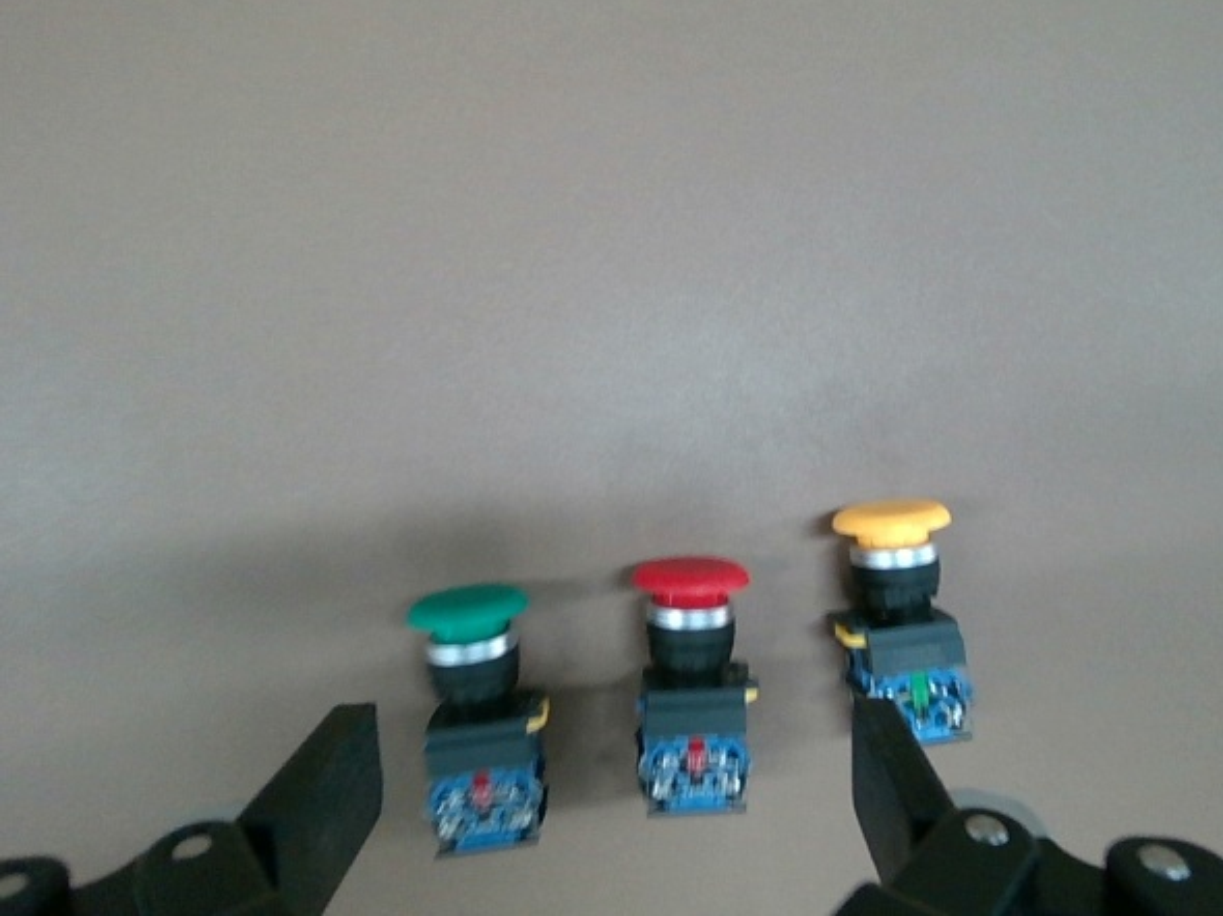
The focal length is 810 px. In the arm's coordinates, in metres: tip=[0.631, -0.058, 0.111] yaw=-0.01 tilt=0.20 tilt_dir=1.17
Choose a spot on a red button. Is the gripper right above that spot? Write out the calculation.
Red button: at (691, 682)
Where the gripper would land: (609, 615)
Offset right in the image ≈ 0.026 m
Offset up in the image ≈ -0.019 m
Image right, in the arm's axes = (cos(yaw), sin(yaw)) = (cos(-0.01), sin(-0.01)) = (1.000, -0.010)
Image up, in the arm's axes = (-sin(yaw), cos(yaw)) = (0.010, 1.000)
Move = offset right * image right + offset up * image up = 0.026 * (1.000, -0.010) + (-0.019) * (0.010, 1.000) = (0.026, -0.019) m
New position = tip + move = (0.631, -0.058) + (0.026, -0.019) = (0.657, -0.077) m
Length of the move = sqrt(0.026^2 + (-0.019)^2) = 0.032 m
Lined up (within 0.02 m)? 0.032 >= 0.02, so no
